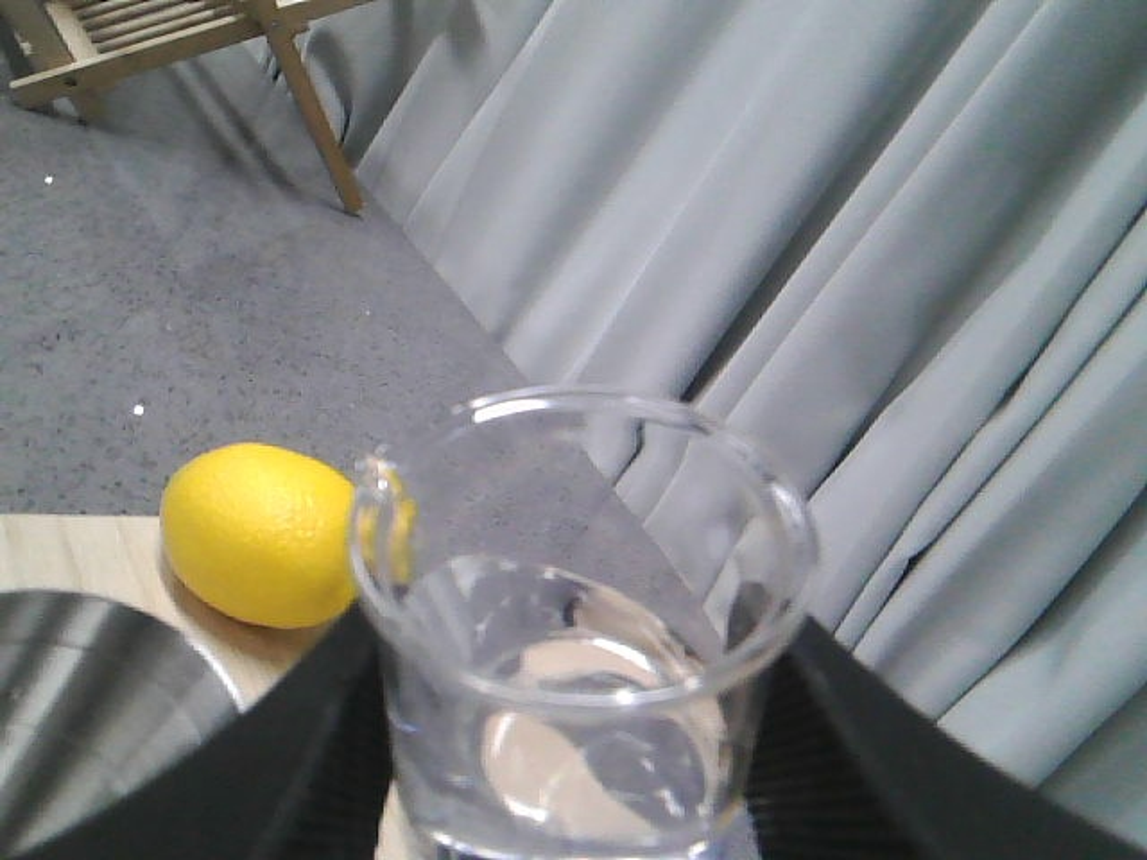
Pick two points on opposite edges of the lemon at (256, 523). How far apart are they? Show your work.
Actual size ≈ 6.8 cm
Opposite edges: (255, 443), (258, 624)
Size in the image = √((258 - 255)² + (624 - 443)²) = 181 px
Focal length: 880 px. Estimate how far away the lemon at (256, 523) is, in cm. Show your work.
Distance from the camera = focal length · actual size / size in the image = 880 · 6.8 / 181 = 33.1 cm
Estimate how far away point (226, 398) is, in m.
0.49
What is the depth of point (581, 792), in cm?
8.5
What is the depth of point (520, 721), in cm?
7.8
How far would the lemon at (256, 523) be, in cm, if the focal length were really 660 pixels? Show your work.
Distance from the camera = focal length · actual size / size in the image = 660 · 6.8 / 181 = 24.8 cm
